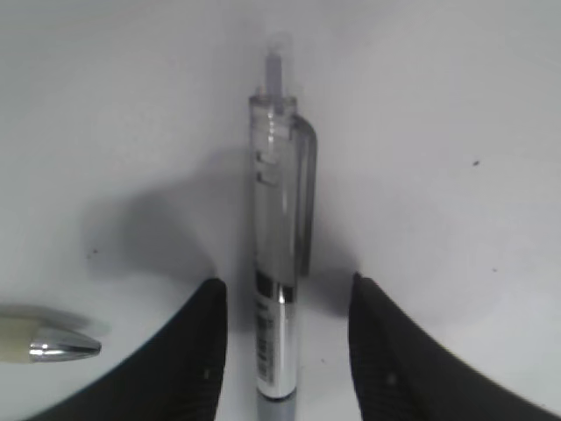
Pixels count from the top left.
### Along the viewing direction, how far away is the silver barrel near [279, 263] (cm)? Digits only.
11

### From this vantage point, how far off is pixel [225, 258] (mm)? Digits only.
115

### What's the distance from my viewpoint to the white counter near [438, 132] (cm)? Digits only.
10

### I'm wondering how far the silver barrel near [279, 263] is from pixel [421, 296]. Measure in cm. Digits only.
4

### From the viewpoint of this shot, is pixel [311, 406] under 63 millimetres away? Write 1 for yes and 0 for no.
0

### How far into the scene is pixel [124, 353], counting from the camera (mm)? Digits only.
126

